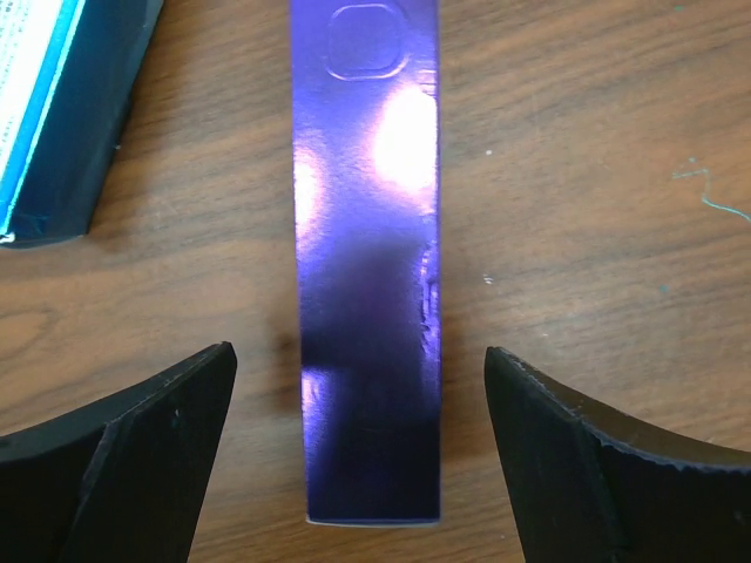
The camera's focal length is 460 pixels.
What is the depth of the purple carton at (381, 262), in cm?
12.2
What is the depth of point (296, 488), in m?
0.180
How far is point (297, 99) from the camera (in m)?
0.120
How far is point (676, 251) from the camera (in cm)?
16.8
